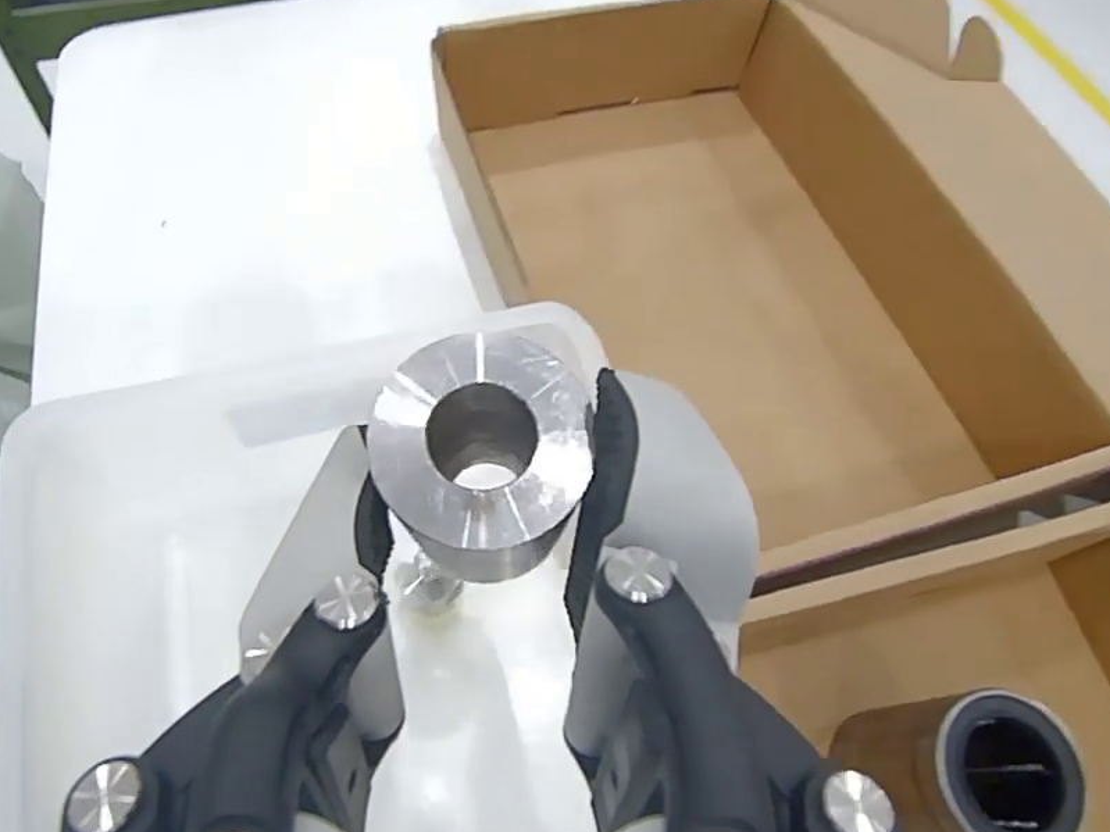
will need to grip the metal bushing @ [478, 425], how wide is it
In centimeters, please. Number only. 3.9
